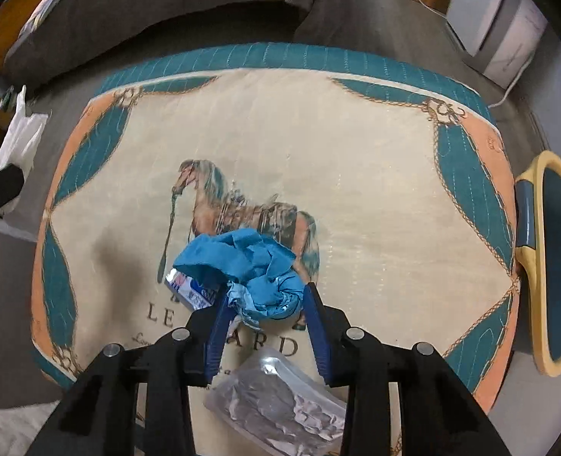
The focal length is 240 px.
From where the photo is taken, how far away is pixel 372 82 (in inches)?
6.54

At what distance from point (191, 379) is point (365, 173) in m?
0.157

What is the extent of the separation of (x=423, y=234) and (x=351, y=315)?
0.243 ft

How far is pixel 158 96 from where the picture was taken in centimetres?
18.6

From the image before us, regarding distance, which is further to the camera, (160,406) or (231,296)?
(231,296)

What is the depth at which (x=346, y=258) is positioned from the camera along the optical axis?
14.4 centimetres

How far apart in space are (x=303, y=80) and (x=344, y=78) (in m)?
0.037

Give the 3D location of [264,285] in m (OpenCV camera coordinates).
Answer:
(-0.008, 0.030, 0.120)

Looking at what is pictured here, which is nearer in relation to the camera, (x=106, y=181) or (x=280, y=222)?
(x=280, y=222)

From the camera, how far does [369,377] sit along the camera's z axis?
0.056 metres

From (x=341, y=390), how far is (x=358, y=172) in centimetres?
14.7

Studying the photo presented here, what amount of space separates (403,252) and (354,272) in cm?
3.7

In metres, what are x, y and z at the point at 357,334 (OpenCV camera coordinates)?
(0.028, 0.038, 0.076)

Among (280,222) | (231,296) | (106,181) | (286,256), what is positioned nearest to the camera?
(231,296)

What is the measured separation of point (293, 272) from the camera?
0.430ft

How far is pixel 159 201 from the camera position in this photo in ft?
0.540

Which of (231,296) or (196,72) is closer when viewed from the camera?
(231,296)

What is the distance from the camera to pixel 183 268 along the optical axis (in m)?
0.109

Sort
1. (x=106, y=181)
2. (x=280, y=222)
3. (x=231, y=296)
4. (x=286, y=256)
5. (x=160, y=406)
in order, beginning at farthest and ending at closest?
(x=106, y=181) > (x=280, y=222) > (x=286, y=256) > (x=231, y=296) > (x=160, y=406)

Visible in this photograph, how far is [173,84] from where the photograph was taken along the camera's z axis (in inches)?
7.33

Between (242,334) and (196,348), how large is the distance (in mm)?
73

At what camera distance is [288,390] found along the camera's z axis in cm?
11.8

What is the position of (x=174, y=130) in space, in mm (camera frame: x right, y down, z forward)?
(-91, -87, 178)
